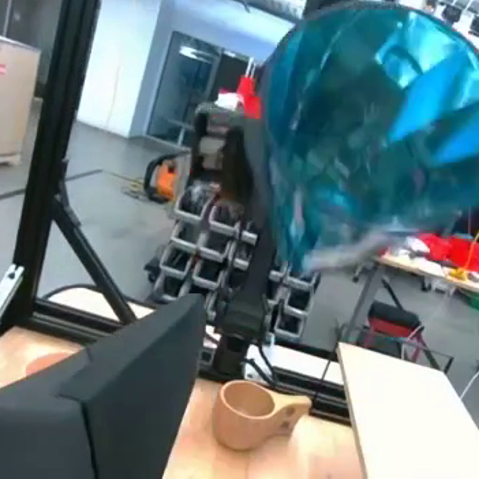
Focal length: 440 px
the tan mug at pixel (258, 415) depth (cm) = 65.9
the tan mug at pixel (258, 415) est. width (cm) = 8.5
